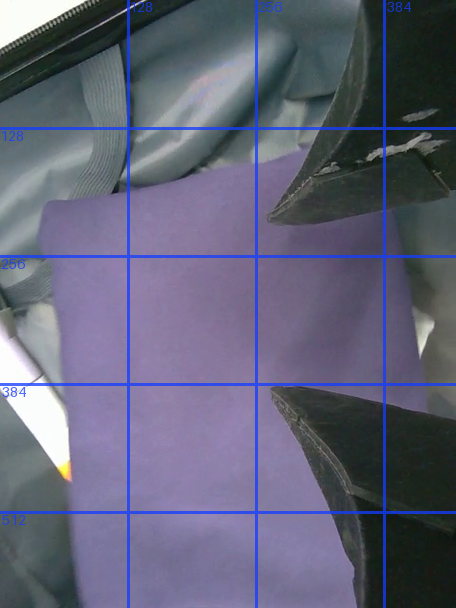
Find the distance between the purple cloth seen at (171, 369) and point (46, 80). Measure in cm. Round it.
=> 16
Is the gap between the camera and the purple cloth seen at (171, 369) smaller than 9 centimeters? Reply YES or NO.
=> NO
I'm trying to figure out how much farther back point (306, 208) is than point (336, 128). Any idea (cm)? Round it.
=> 4
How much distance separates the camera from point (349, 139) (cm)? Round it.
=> 7
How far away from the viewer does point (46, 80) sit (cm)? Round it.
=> 19
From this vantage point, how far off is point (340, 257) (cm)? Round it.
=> 19
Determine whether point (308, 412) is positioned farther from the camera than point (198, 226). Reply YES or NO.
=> NO
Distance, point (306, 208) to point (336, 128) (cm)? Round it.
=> 4
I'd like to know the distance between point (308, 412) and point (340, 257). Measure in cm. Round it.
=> 10
